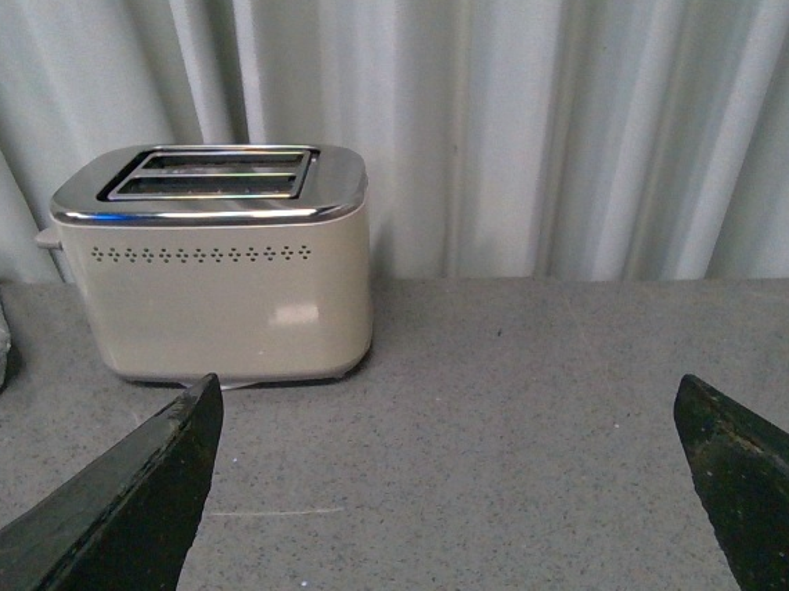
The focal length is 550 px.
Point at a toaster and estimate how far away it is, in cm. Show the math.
Pixel: (218, 267)
Edges: (72, 267), (369, 264)
Span in pixels = sqrt((369 - 72)^2 + (267 - 264)^2) = 297 px
Physical span ≈ 23.8 cm
Distance from the camera = focal length * physical span / span in pixels = 550 * 23.8 / 297 = 44.1 cm
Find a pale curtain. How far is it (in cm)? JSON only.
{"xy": [546, 92], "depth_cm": 55.2}
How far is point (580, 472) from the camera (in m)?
0.423
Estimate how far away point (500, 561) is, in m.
0.363
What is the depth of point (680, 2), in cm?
51.2
